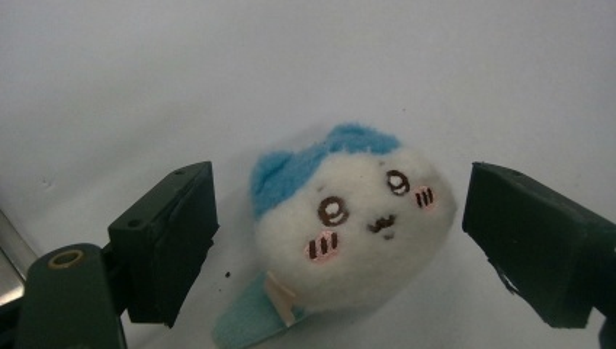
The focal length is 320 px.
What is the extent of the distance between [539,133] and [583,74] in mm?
45

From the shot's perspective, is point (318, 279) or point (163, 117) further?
point (163, 117)

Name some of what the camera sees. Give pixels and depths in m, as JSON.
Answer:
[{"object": "small plush toy", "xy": [353, 218], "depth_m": 0.084}]

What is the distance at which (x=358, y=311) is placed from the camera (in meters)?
0.11

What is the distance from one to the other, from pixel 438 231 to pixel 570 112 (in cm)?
11.0

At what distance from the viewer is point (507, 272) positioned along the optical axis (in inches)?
3.13

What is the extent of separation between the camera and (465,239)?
12.1 centimetres

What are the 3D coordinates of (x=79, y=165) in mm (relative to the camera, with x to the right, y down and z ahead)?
(-81, -3, 112)

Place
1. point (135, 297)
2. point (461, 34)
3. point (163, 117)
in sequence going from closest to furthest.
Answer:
point (135, 297), point (163, 117), point (461, 34)

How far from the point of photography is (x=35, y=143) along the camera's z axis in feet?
0.37

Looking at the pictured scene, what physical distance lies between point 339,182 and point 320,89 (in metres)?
0.06

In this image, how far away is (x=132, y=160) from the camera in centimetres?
11.4

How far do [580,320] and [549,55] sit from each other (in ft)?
0.46

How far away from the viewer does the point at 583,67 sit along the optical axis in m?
0.15

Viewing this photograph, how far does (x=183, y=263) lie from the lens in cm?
7.5

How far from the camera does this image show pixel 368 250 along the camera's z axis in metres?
0.08

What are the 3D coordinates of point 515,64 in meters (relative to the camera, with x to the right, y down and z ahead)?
(0.100, -0.052, 0.149)

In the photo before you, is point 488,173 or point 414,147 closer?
point 488,173
